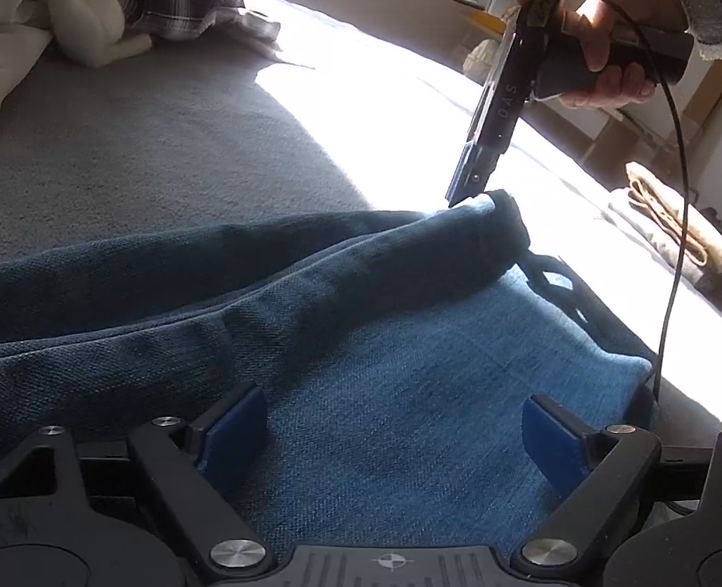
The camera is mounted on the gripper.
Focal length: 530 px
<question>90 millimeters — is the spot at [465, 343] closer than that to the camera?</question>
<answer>No</answer>
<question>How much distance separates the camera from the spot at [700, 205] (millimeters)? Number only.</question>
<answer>1674</answer>
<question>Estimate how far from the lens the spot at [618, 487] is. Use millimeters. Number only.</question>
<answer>74</answer>
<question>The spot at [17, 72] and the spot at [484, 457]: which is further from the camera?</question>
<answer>spot at [17, 72]</answer>
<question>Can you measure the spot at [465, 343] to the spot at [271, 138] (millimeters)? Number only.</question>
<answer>191</answer>
